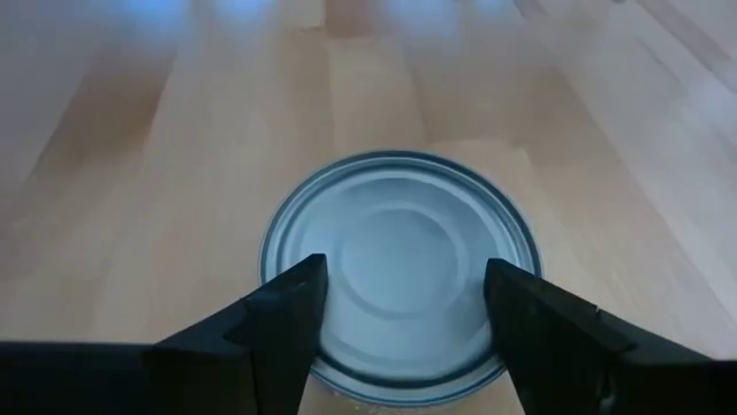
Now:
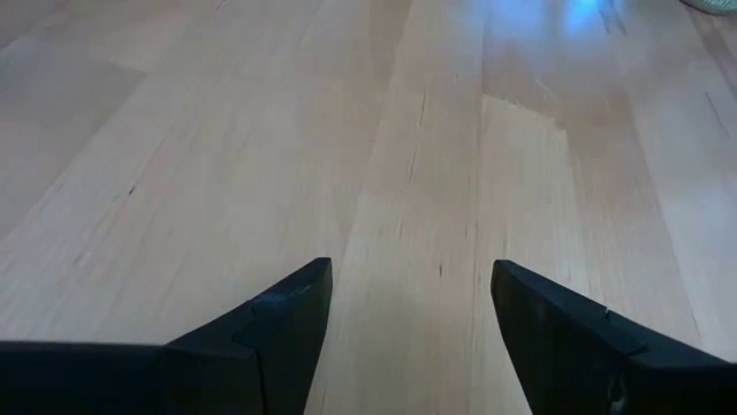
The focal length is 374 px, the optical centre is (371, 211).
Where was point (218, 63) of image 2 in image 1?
[159, 187]
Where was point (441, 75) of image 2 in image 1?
[391, 95]
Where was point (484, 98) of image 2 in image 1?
[444, 102]
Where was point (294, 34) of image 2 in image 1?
[225, 116]
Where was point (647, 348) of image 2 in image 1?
on the gripper
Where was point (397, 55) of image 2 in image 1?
[339, 93]
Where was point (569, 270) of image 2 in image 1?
[604, 262]
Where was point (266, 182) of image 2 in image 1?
hidden
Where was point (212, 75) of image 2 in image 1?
[158, 203]
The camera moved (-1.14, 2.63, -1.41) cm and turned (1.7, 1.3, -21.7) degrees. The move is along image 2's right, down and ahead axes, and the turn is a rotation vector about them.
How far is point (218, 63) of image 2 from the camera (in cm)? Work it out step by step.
Same point in image 1: (159, 187)
Lens distortion: small
With the camera's turn undone = (159, 187) rotated by (-1.7, -1.3, 21.7) degrees = (171, 119)
Disparity in y = 119 − 63 = 56 px
Pixels from centre = 119 − 211 = -92 px
Depth = (focal length × move down − pixels from centre × move ahead) ÷ disparity = (374 × 2.63 − (-92) × (-1.41)) ÷ 56 = (983.62 − 129.72) ÷ 56 = 853.9 ÷ 56 = 15.2 cm
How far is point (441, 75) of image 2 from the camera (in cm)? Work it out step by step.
Same point in image 1: (391, 95)
Lens distortion: small
With the camera's turn undone = (391, 95) rotated by (-1.7, -1.3, 21.7) degrees = (422, 121)
Disparity in y = 121 − 75 = 46 px
Pixels from centre = 121 − 211 = -90 px
Depth = (focal length × move down − pixels from centre × move ahead) ÷ disparity = (374 × 2.63 − (-90) × (-1.41)) ÷ 46 = (983.62 − 126.9) ÷ 46 = 856.72 ÷ 46 = 18.6 cm
